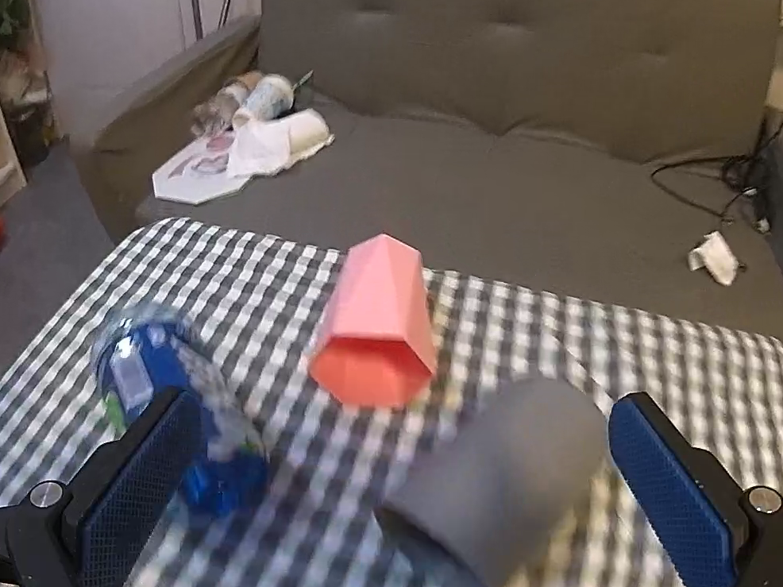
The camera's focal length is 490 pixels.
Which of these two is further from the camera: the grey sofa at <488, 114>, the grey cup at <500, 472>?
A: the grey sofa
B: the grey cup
A: the grey sofa

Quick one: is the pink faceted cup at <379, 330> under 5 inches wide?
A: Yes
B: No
A: Yes

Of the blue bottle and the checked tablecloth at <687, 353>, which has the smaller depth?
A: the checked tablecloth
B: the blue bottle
B: the blue bottle

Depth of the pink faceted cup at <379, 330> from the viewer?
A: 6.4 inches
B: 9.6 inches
B: 9.6 inches

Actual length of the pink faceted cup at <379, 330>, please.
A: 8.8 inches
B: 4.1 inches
B: 4.1 inches

